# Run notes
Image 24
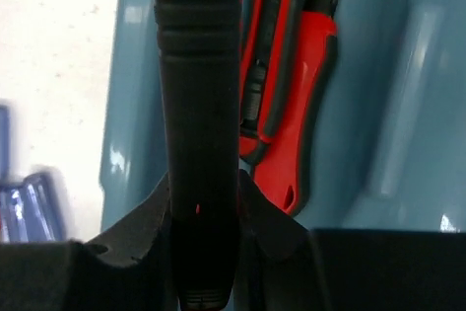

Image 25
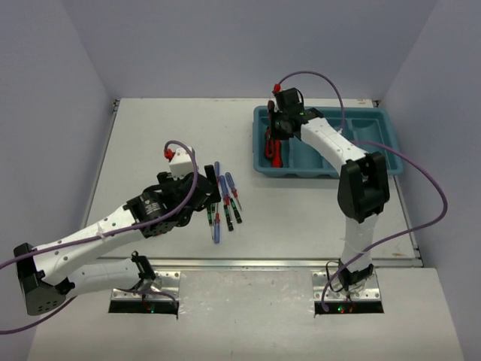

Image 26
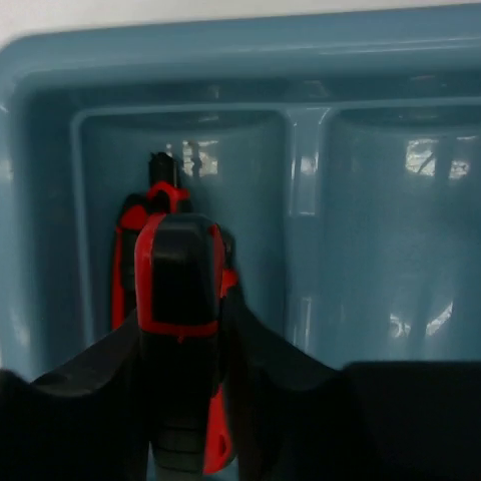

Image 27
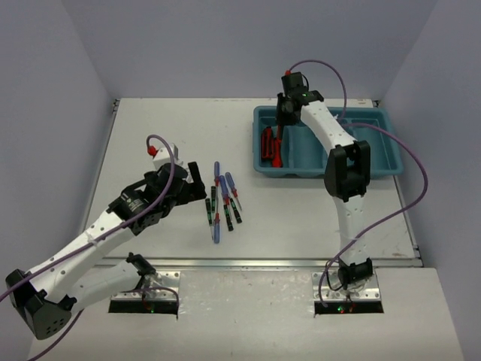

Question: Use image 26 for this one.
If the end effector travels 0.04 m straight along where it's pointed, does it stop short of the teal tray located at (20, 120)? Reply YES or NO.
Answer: YES.

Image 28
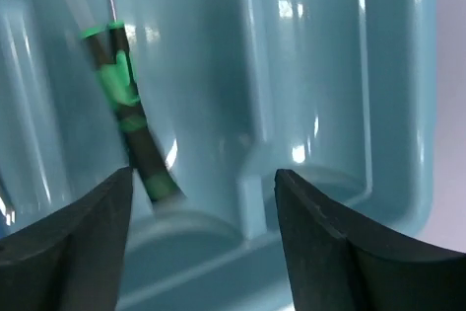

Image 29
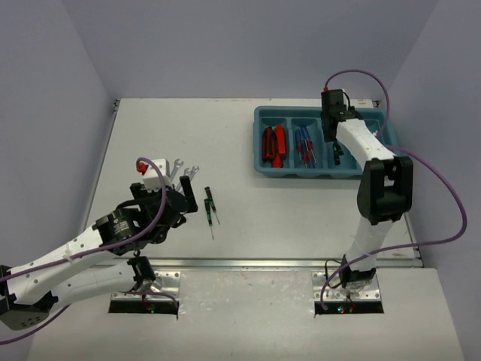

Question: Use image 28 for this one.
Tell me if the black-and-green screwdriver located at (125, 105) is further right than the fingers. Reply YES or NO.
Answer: NO.

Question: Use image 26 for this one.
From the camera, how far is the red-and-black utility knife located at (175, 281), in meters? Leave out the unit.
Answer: 0.088

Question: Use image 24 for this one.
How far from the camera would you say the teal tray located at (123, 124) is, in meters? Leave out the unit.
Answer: 0.189

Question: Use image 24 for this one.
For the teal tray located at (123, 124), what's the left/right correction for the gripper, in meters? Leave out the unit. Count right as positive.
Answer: -0.039

